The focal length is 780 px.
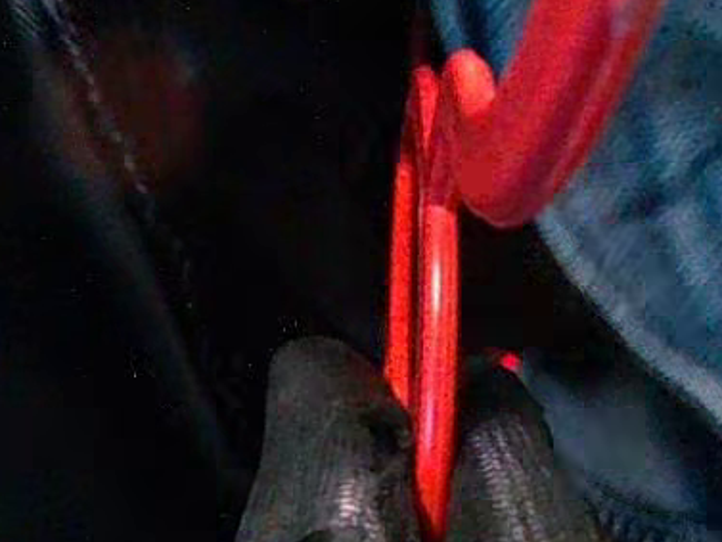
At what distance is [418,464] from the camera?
6.7 cm

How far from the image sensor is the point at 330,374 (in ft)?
0.254

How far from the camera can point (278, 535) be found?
0.060m

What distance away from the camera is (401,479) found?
0.064 metres

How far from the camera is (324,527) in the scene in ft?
0.192

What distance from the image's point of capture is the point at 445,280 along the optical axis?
0.239 ft

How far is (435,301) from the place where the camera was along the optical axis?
0.237 ft

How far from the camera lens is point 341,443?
0.066 metres

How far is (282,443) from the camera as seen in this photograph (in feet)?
0.229

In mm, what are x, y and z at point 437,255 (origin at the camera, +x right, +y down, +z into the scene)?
(7, -1, 73)
